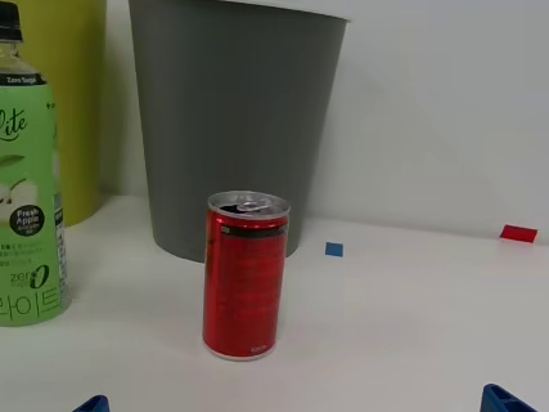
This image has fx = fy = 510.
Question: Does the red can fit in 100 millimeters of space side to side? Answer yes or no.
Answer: yes

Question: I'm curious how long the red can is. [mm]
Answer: 114

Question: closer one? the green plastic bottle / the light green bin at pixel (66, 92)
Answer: green plastic bottle

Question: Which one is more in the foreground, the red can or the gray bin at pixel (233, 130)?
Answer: red can

